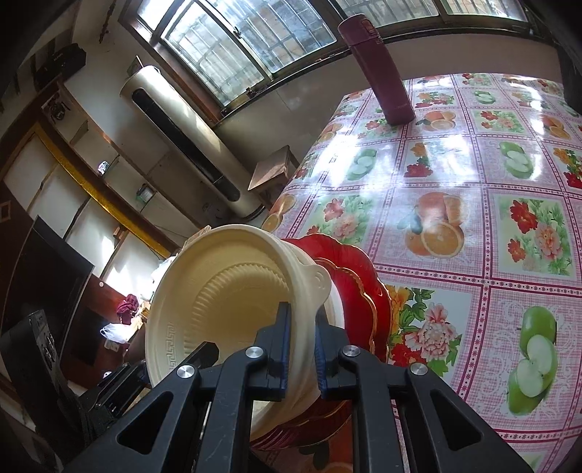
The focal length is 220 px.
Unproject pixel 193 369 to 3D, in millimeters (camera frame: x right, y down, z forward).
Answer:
(-37, 43, 66)

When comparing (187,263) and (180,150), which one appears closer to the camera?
(187,263)

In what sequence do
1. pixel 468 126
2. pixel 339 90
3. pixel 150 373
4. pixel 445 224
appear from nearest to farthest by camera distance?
pixel 150 373, pixel 445 224, pixel 468 126, pixel 339 90

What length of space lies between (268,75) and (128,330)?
7.209 feet

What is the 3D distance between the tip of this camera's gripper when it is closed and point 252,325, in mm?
60

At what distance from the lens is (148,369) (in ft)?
0.411

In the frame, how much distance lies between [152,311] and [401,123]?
0.465 metres

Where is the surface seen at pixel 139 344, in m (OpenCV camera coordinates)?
(-0.944, 0.565, 1.015)

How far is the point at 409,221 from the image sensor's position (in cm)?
22.2

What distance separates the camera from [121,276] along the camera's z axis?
4.766 ft

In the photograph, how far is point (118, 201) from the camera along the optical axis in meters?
1.330

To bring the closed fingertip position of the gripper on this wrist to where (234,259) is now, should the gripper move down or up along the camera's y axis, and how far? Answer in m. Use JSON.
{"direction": "up", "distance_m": 0.030}

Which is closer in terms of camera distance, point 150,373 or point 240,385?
point 240,385

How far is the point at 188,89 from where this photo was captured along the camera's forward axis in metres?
1.386

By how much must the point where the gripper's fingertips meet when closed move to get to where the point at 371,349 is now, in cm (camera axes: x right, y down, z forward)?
(5.2, 3.4, 1.3)

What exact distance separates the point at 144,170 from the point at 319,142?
5.756ft

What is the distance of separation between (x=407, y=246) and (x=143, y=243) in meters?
1.986

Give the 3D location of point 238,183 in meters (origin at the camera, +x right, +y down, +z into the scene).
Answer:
(-0.500, -0.568, 1.816)

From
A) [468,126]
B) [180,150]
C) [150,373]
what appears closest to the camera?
[150,373]

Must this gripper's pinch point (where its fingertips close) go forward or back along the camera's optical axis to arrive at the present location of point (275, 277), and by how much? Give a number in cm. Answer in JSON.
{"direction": "forward", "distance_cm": 2.8}

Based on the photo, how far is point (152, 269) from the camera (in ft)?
5.503

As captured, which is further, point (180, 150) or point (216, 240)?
point (180, 150)

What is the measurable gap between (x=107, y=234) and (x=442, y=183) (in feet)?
6.782

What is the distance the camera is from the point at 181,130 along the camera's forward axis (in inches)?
54.00

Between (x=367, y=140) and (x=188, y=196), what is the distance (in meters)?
1.874

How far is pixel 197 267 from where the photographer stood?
17.0 cm

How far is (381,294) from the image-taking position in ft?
0.498
